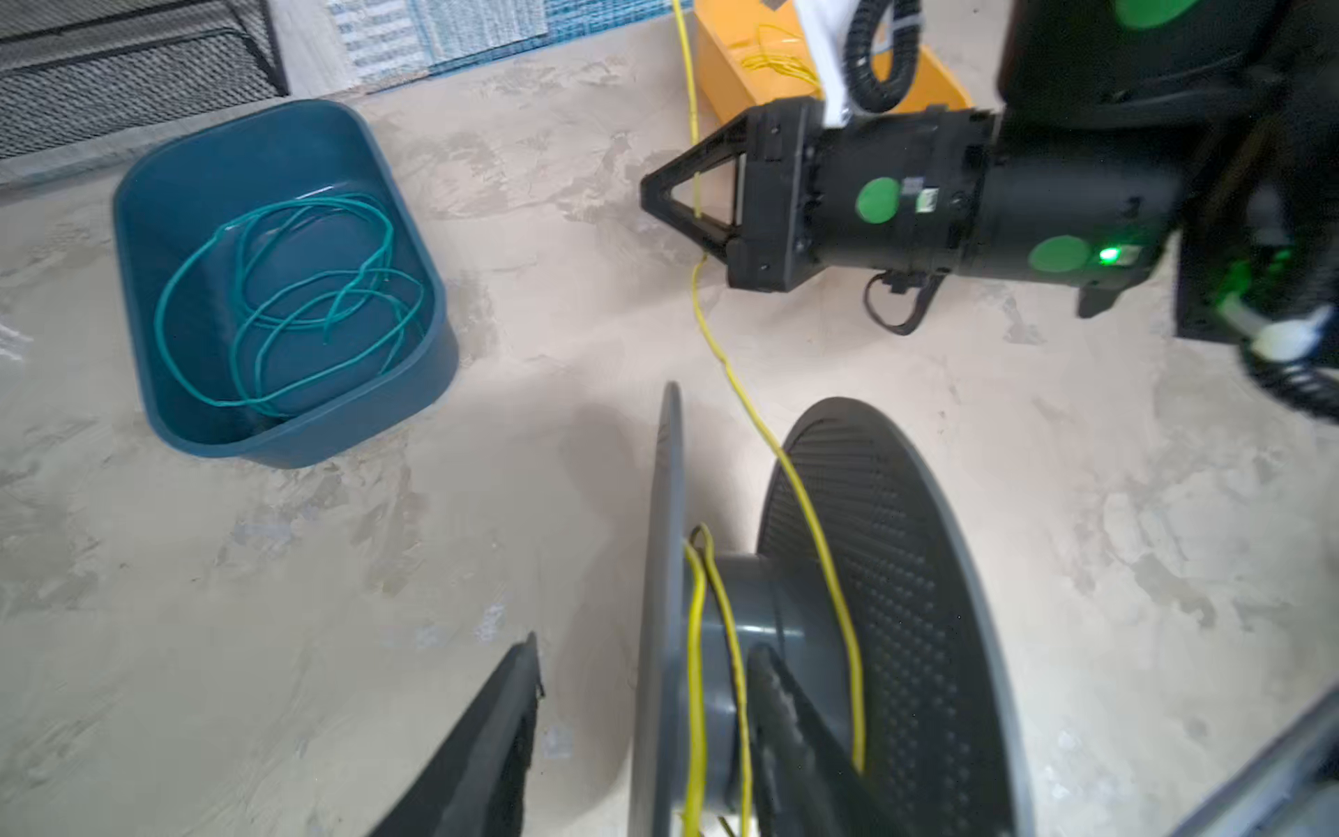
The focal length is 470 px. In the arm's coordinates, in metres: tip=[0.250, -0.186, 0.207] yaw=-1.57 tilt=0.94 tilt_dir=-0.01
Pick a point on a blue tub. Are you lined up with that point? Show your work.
Blue tub: at (300, 149)
Spot straight below the gripper: (634, 667)
Gap right in the image ≈ -0.256 m
Gap up in the image ≈ 0.334 m
Image right, in the arm's axes = (cos(yaw), sin(yaw)) = (cos(-1.57), sin(-1.57)) = (0.001, -1.000)
Image up, in the arm's axes = (-sin(yaw), cos(yaw)) = (1.000, 0.001)
Move = gap right × image right + gap up × image up = -0.256 × (0.001, -1.000) + 0.334 × (1.000, 0.001) = (0.334, 0.256) m
Target = tip + move = (0.250, -0.186) + (0.334, 0.256) = (0.584, 0.070) m
Distance to move = √(0.334² + 0.256²) = 0.421 m
Lined up (within 0.02 m)? 0.421 ≥ 0.02, so no
